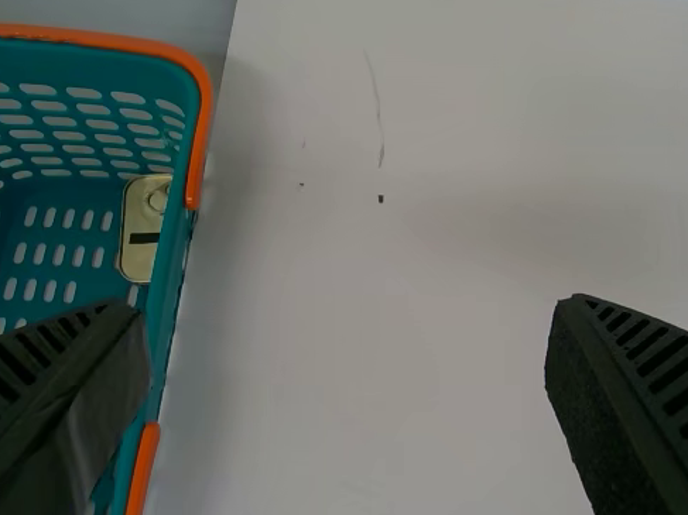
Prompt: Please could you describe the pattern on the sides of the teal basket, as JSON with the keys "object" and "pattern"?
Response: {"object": "teal basket", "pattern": "rows of elongated, rounded holes"}

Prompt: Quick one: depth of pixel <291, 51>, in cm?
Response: Maybe 44.3 cm.

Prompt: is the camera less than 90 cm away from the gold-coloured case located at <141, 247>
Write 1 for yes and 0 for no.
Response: 1

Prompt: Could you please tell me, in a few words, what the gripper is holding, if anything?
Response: Nothing

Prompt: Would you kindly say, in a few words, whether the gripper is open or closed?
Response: It is open

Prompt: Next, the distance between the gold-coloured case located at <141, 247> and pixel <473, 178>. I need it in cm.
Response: 28.4 cm or so.

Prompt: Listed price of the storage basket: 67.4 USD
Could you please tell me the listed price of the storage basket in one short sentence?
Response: The listed price of the storage basket is 67.4 USD.

